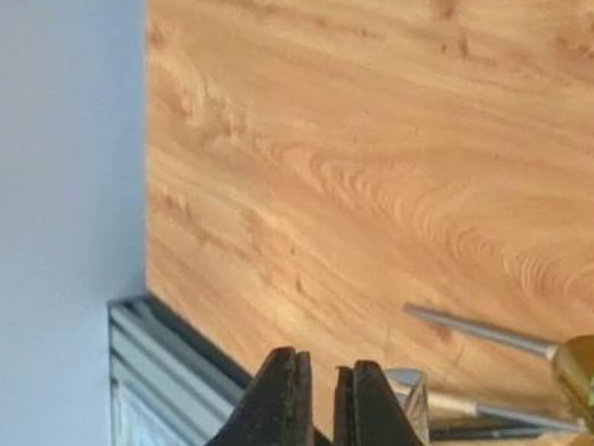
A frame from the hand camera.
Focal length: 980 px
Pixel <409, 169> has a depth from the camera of 50.4 centimetres.
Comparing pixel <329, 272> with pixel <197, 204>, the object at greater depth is pixel <197, 204>.
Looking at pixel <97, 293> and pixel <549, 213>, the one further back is pixel <97, 293>.
